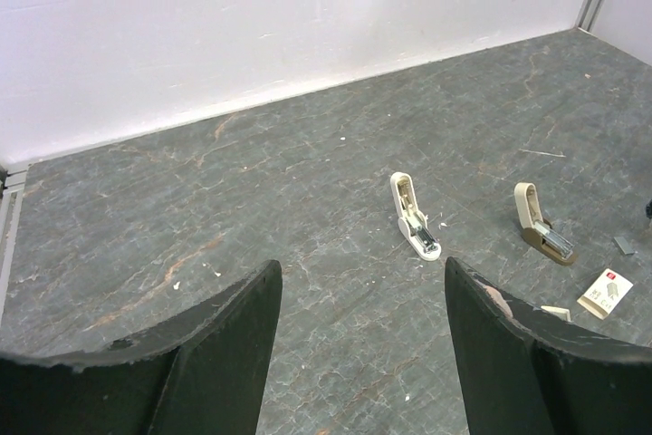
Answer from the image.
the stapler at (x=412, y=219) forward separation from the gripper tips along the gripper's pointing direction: 226 mm
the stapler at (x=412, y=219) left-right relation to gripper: right
